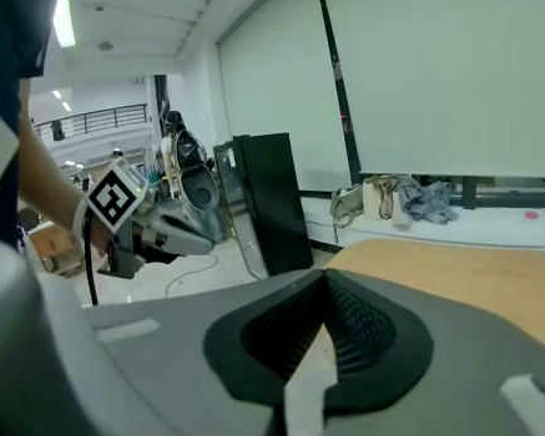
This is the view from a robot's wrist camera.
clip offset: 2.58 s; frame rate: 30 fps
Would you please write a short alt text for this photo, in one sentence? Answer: A wide-angle gripper camera view of a bright indoor room, with a person's arm at the left holding a device with a square marker.
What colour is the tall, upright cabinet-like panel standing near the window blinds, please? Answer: Black or very dark
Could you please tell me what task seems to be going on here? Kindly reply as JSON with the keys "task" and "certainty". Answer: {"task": "a person seems to be operating or demonstrating with a hand-held gripper device that carries a square black-and-white marker", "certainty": "low"}
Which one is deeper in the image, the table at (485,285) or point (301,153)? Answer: Point (301,153).
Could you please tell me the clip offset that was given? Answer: 2.58 s
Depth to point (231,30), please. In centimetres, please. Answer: 178 cm.
